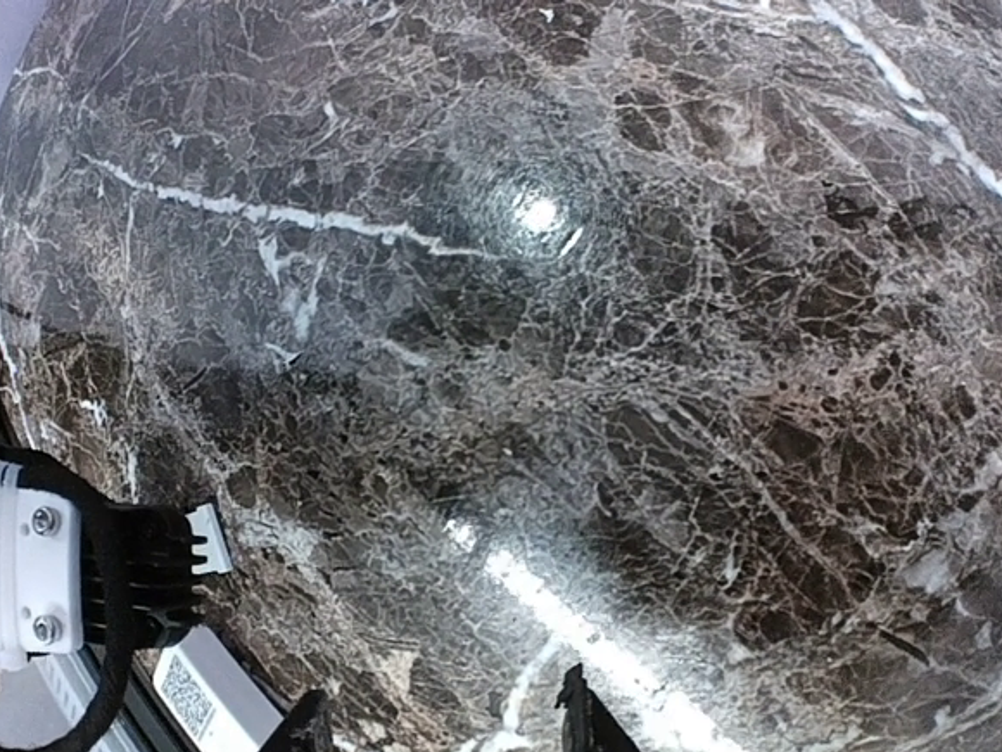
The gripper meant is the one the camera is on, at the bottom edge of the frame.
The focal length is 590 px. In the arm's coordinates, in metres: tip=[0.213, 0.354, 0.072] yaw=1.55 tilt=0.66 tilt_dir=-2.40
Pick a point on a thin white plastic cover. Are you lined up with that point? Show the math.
Thin white plastic cover: pixel (6, 574)
Going straight down, the gripper lands at: (558, 616)
Error right in the picture ≈ -0.097 m
Error up in the picture ≈ 0.016 m
Picture right, in the arm's axes = (cos(yaw), sin(yaw)) = (cos(1.55), sin(1.55)) = (0.021, 1.000)
Picture up, in the arm's axes = (-sin(yaw), cos(yaw)) = (-1.000, 0.021)
Move = error right × picture right + error up × picture up = -0.097 × (0.021, 1.000) + 0.016 × (-1.000, 0.021) = (-0.018, -0.097) m
Goal = tip + move = (0.213, 0.354) + (-0.018, -0.097) = (0.195, 0.257) m
Length of the move = √((-0.018)² + (-0.097)²) = 0.099 m
Lined up (within 0.02 m)? 0.099 ≥ 0.02, so no
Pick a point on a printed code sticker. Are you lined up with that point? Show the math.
Printed code sticker: pixel (194, 709)
Going straight down, the gripper lands at: (558, 616)
Error right in the picture ≈ -0.133 m
Error up in the picture ≈ -0.058 m
Picture right, in the arm's axes = (cos(yaw), sin(yaw)) = (cos(1.55), sin(1.55)) = (0.021, 1.000)
Picture up, in the arm's axes = (-sin(yaw), cos(yaw)) = (-1.000, 0.021)
Move = error right × picture right + error up × picture up = -0.133 × (0.021, 1.000) + (-0.058) × (-1.000, 0.021) = (0.055, -0.134) m
Goal = tip + move = (0.213, 0.354) + (0.055, -0.134) = (0.268, 0.220) m
Length of the move = √(0.055² + (-0.134)²) = 0.145 m
Lined up (within 0.02 m)? 0.145 ≥ 0.02, so no
